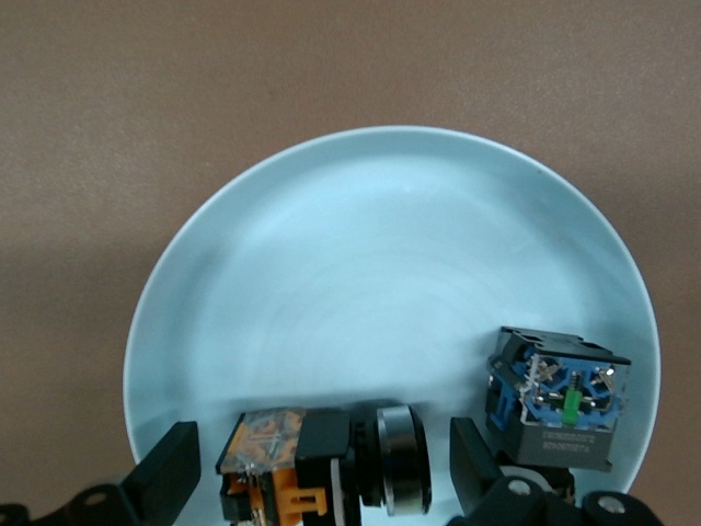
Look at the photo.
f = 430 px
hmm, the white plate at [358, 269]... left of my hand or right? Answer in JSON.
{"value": "right"}
